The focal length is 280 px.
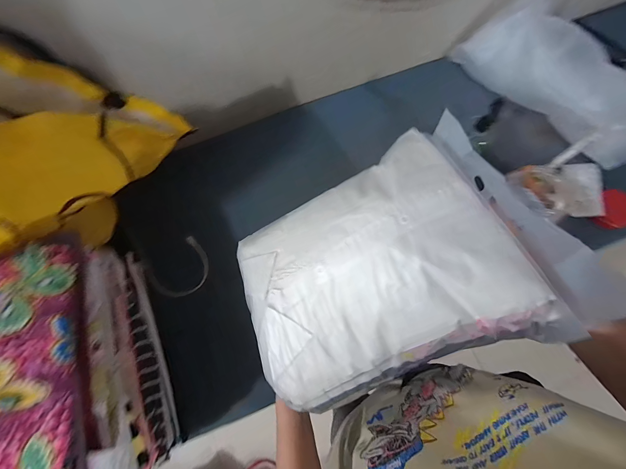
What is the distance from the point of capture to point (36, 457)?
12.38 inches

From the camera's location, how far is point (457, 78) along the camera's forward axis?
757mm

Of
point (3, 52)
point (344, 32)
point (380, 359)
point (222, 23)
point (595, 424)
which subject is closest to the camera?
point (595, 424)

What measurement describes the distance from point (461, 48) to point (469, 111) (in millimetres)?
154

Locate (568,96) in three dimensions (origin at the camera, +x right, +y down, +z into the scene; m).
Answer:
(0.543, -0.294, 0.602)

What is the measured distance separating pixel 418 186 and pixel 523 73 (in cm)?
55.9

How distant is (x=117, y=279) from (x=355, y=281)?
1.440 ft

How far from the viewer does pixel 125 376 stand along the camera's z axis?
44.2cm

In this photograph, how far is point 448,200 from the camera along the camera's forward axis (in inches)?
11.66

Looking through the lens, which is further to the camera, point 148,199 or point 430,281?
point 148,199

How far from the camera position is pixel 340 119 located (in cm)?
74.4

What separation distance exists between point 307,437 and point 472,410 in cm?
23.8

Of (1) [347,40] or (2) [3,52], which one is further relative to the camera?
(1) [347,40]

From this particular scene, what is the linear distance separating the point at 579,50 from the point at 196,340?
1.03 m

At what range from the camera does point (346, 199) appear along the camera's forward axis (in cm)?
34.5

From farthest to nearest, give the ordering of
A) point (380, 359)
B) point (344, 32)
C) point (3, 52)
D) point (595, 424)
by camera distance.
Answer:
point (344, 32) > point (3, 52) > point (380, 359) > point (595, 424)

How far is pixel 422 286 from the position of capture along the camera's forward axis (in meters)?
0.28

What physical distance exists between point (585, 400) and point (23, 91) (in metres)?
1.05

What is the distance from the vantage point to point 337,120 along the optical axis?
744mm

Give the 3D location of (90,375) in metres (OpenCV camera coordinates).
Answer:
(-0.300, 0.190, 0.382)

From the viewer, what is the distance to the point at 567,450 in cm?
20.7

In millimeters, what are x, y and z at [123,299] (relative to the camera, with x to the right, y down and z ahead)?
(-334, 114, 500)
